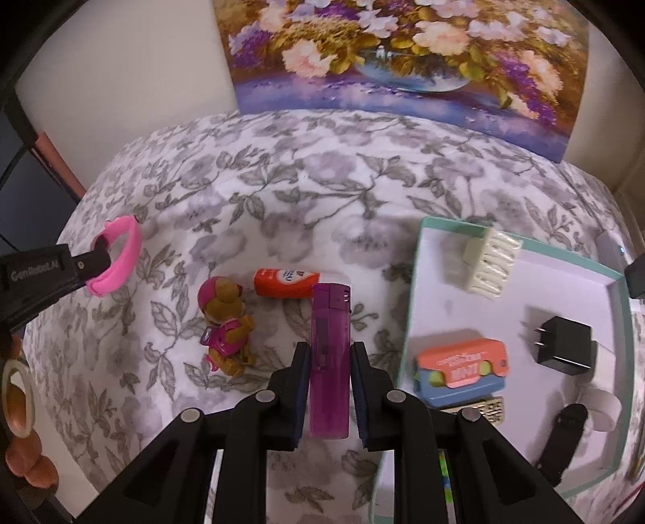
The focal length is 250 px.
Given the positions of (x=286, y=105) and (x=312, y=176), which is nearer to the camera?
(x=312, y=176)

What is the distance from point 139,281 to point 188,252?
79 millimetres

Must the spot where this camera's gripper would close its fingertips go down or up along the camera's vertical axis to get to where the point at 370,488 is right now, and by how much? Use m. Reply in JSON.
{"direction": "down", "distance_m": 0.113}

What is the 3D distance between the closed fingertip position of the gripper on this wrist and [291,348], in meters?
0.066

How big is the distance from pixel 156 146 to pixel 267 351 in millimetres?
546

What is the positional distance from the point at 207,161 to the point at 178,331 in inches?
10.40

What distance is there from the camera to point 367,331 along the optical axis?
186 millimetres

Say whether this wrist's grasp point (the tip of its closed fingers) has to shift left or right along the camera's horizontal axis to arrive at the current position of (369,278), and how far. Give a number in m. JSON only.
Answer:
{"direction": "right", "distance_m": 0.034}

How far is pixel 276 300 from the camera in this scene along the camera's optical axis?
8.07 inches

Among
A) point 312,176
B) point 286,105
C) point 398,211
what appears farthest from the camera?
point 286,105

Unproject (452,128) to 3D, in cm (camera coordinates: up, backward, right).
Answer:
(23.4, -28.4, 19.0)

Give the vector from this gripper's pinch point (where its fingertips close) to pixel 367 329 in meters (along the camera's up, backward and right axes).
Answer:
(0.002, -0.057, 0.030)

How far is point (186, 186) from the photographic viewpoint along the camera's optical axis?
11.77 inches

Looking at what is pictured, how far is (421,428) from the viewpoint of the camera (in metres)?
0.059

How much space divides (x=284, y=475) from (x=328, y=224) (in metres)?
0.221

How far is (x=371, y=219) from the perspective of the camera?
0.735 feet

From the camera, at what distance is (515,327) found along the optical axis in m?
0.163

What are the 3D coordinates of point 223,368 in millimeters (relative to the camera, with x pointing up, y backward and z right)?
(-63, -166, -77)

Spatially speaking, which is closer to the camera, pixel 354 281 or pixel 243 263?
pixel 354 281

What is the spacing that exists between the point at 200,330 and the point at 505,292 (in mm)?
277

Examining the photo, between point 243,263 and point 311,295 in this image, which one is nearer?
point 311,295

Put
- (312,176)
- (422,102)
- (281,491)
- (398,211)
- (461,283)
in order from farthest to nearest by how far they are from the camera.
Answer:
1. (422,102)
2. (312,176)
3. (398,211)
4. (461,283)
5. (281,491)

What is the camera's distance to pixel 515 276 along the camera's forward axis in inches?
7.12

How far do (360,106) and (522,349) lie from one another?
39.0cm

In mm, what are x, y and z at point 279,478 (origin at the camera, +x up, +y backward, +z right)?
(-148, -144, -36)

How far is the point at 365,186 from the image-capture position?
0.801ft

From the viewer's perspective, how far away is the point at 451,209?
22.2cm
